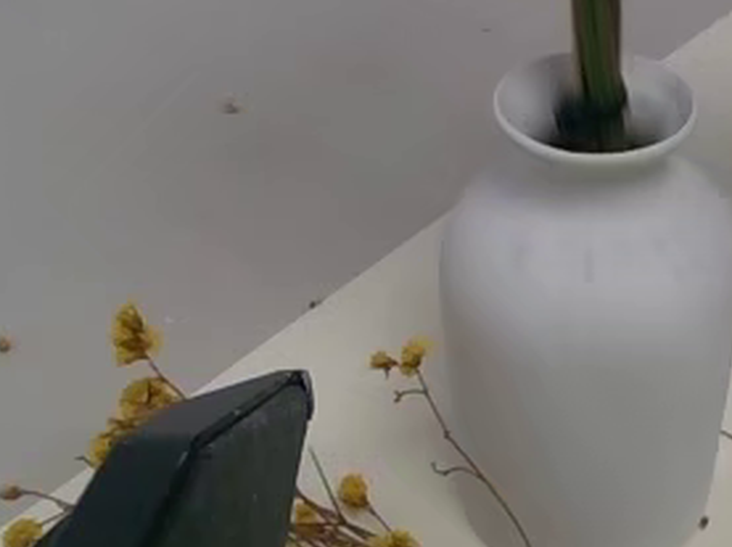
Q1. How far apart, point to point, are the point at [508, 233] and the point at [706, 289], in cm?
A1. 4.7 cm.

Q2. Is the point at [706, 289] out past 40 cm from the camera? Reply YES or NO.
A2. NO.

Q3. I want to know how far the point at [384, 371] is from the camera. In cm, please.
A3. 35.9 cm.

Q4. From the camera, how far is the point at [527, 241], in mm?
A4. 228 mm.

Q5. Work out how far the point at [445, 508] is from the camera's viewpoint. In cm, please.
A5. 31.2 cm.

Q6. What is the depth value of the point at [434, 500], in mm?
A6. 315 mm.

